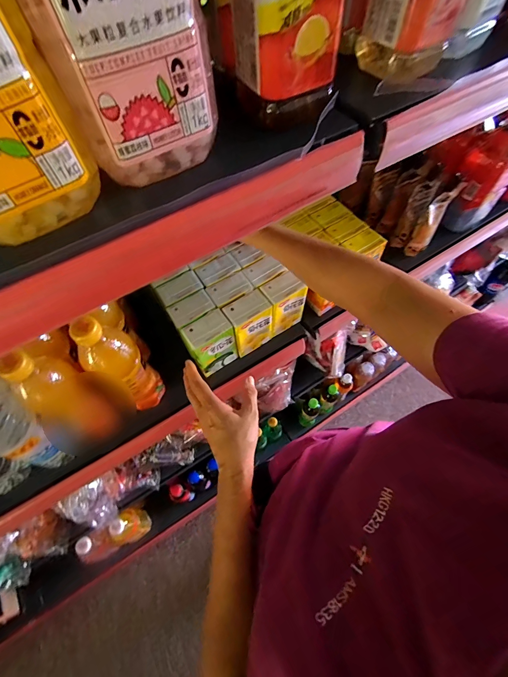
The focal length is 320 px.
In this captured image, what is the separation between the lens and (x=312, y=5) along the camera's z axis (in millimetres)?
196

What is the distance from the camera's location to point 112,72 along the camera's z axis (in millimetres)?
168

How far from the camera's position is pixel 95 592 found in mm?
1182

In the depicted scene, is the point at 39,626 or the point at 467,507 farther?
the point at 39,626

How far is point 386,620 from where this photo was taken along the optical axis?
18.9 cm

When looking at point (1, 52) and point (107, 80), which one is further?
point (107, 80)

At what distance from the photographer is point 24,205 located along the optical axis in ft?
0.615

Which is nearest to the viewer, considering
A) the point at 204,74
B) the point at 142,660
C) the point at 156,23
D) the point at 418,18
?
the point at 156,23

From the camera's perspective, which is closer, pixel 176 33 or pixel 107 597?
pixel 176 33

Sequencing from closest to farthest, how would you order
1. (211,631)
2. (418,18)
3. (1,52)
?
1. (1,52)
2. (418,18)
3. (211,631)

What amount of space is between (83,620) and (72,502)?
3.114 feet

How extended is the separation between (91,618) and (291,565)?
1398 mm

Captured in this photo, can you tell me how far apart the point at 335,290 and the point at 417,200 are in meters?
0.320

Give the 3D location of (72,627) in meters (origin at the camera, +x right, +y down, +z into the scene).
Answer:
(-0.662, 1.052, 1.162)

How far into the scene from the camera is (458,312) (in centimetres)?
29.7

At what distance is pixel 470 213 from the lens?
2.086 ft

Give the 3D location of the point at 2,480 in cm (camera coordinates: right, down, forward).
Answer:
(-36.1, 20.4, 45.8)

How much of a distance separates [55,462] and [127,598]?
1093 mm

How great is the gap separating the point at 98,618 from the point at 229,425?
132.2 cm

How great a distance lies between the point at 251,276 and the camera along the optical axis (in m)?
0.500

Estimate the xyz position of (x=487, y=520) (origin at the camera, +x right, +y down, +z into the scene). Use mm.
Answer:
(135, 105, 184)

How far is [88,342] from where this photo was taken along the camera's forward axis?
0.347 metres

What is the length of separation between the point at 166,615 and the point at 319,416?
36.71 inches
